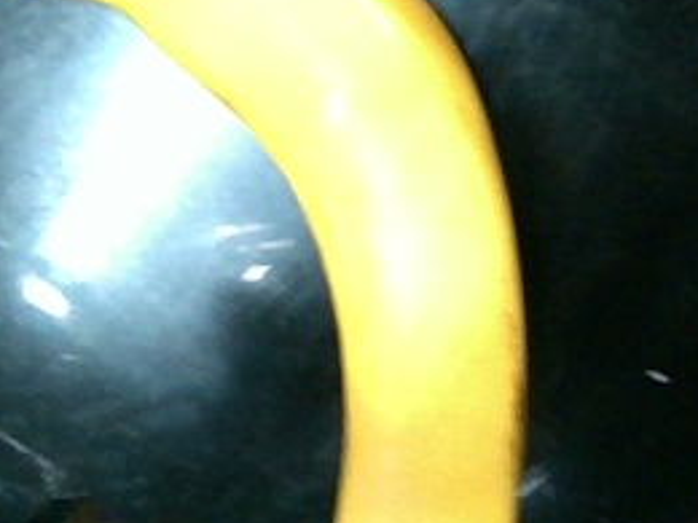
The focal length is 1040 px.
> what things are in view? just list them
a curved yellow banana-like object, a dark shiny surface with glare and pale marks
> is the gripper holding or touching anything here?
can't tell, no gripper is clearly visible
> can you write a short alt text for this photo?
a close-up of a curved yellow object that looks like a banana on a dark, shiny surface.
> What is the distance between the camera and point [393, 202]? Give it in centimetres. Leave out the unit.
17.0
> Which is more close to camera, point [318, 60] or point [100, 154]?
point [318, 60]
> What is the distance between the camera and the banana at pixel [393, 194]? Give it in centimetres. Leave out the unit.
17.0
